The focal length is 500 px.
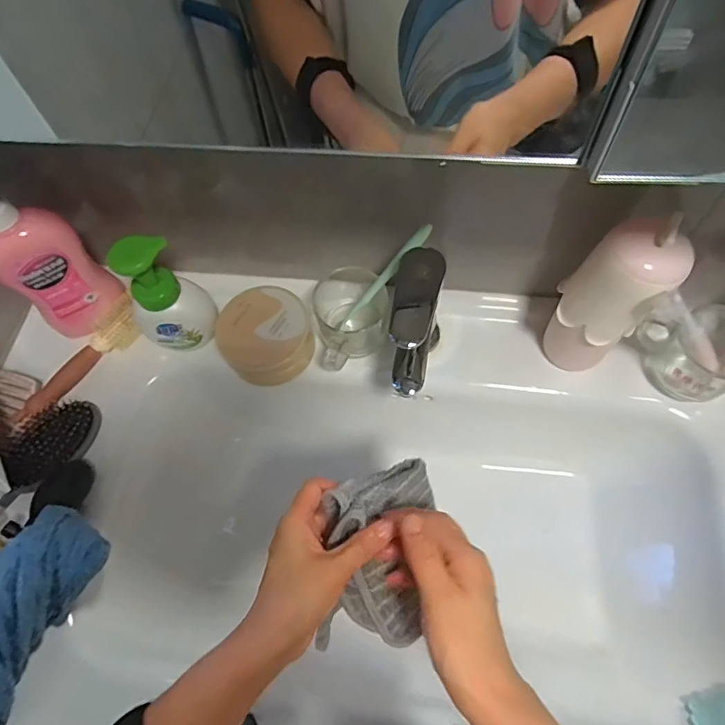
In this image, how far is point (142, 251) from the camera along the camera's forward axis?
1.556ft

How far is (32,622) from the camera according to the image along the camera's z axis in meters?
0.45

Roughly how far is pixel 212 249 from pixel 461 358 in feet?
1.15

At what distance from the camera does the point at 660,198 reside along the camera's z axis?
0.52m

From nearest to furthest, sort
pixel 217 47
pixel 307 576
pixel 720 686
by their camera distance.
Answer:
pixel 307 576 < pixel 720 686 < pixel 217 47

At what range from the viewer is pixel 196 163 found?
62.2 cm

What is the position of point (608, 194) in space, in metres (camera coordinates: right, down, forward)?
(0.259, -0.177, 0.530)

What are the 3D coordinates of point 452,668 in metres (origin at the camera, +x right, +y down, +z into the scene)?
(0.050, 0.172, 0.282)

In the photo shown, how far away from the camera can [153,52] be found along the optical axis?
99.9 cm

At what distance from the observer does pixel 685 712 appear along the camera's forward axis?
1.514 ft

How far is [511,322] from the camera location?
0.60 m

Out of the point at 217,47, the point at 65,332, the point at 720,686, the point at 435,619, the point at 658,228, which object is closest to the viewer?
the point at 435,619

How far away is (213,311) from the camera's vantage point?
22.60 inches

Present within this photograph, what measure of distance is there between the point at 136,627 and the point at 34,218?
17.20 inches

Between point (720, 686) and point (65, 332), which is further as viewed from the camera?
point (65, 332)

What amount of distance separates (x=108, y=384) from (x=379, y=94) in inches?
18.92

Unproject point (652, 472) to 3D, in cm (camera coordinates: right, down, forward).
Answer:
(31.6, 12.0, 54.8)

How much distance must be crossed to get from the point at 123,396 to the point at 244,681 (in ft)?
1.27

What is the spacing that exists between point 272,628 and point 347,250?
45.2 centimetres

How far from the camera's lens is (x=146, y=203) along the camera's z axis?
68.9 cm

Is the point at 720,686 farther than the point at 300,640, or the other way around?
the point at 720,686

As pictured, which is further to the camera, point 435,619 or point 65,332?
point 65,332

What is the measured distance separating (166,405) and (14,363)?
0.20m
